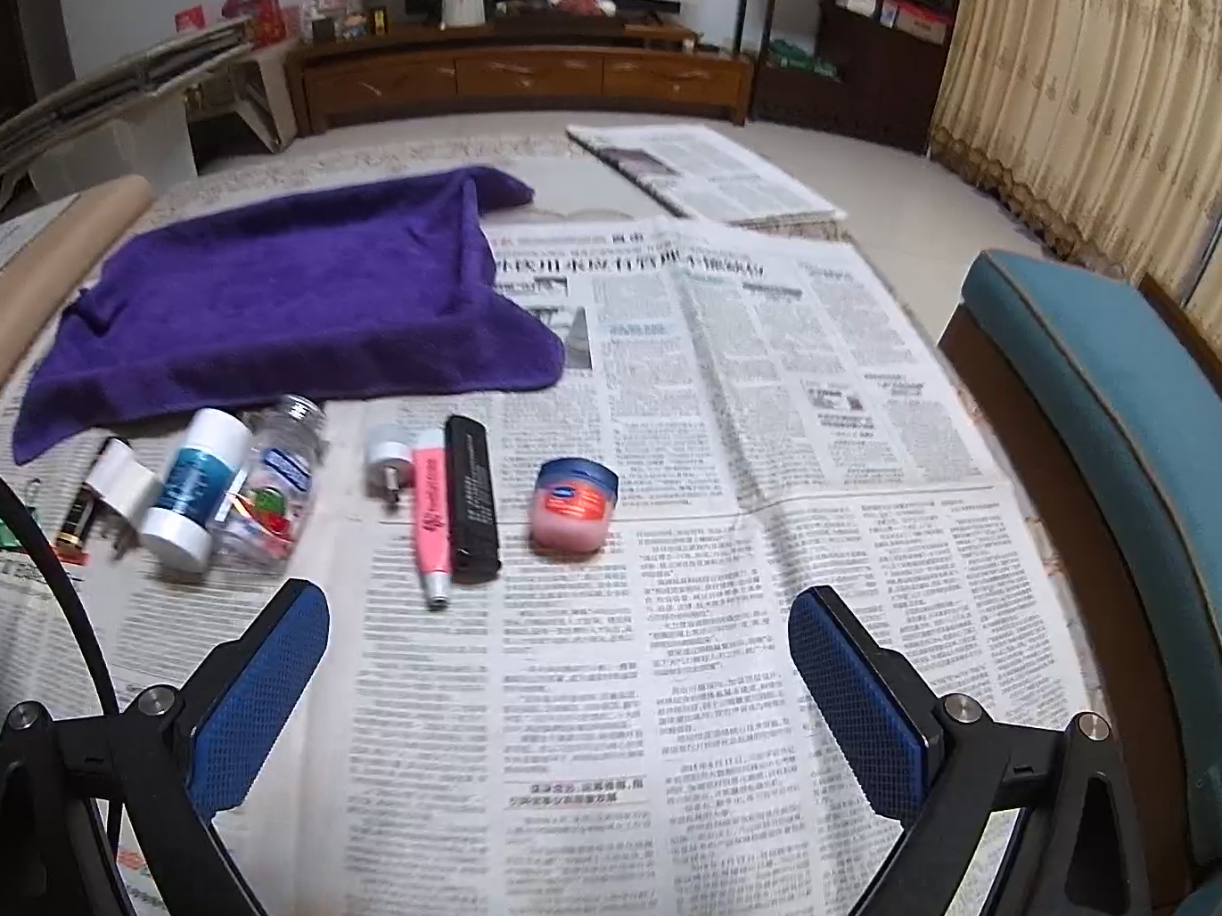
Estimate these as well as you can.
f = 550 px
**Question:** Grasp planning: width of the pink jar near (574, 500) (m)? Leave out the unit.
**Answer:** 0.033

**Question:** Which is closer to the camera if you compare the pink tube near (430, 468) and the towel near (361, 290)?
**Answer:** pink tube

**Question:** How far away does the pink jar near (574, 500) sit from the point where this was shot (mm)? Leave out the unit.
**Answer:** 228

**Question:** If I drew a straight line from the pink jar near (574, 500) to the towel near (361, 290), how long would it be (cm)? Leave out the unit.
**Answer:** 22.5

